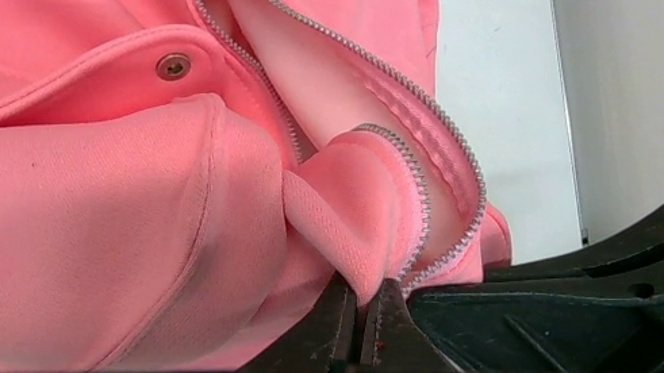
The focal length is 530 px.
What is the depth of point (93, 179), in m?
0.145
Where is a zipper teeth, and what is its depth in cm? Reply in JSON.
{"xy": [459, 247], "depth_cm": 16.6}
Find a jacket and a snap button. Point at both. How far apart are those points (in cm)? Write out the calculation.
Jacket: pixel (203, 130), depth ≈ 15.1 cm
Snap button: pixel (173, 65), depth ≈ 20.4 cm
Gap in the image plane ≈ 4.6 cm
Depth gap = 20.4 - 15.1 = 5.3 cm
Total distance = √(gap in the image plane² + depth gap²) = √(4.6² + 5.3²) = 7.0 cm
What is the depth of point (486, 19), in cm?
51.2
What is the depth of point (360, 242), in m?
0.131
